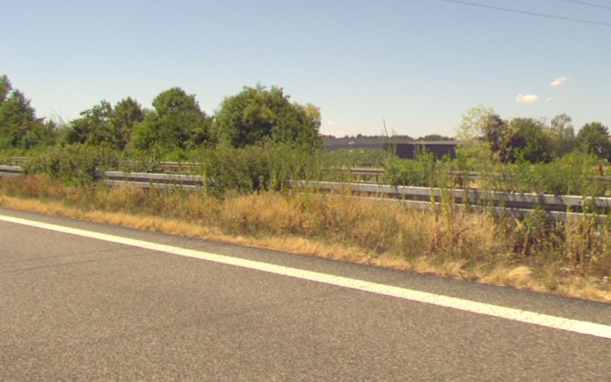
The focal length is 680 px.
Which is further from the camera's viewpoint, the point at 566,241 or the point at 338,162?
the point at 338,162

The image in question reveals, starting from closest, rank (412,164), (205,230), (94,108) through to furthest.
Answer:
(412,164)
(205,230)
(94,108)

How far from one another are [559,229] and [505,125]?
184 cm

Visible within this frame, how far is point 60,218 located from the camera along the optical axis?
47.9 feet

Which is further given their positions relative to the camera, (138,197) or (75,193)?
(75,193)

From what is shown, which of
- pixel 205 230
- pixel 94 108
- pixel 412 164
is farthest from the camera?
pixel 94 108

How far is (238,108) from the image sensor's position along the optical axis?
49.4m

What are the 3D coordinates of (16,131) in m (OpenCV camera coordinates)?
(-32.32, -6.73, 81.83)

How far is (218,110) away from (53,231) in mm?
44429

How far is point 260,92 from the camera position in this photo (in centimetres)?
5105

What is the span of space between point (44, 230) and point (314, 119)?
38.6 metres

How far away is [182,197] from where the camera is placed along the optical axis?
45.3ft

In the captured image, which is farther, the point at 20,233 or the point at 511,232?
the point at 20,233

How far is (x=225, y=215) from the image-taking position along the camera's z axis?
1150cm

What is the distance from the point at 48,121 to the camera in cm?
7895

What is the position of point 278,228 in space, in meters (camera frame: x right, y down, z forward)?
(-0.40, 0.55, 10.99)

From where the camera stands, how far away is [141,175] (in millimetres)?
15333

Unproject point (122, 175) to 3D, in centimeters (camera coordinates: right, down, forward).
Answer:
(-403, -38, 1594)

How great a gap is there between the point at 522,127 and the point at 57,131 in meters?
67.1

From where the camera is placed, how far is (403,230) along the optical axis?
897 centimetres

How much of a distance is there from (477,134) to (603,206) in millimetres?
2032

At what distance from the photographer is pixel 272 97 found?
49.3 metres

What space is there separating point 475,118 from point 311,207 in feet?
9.68
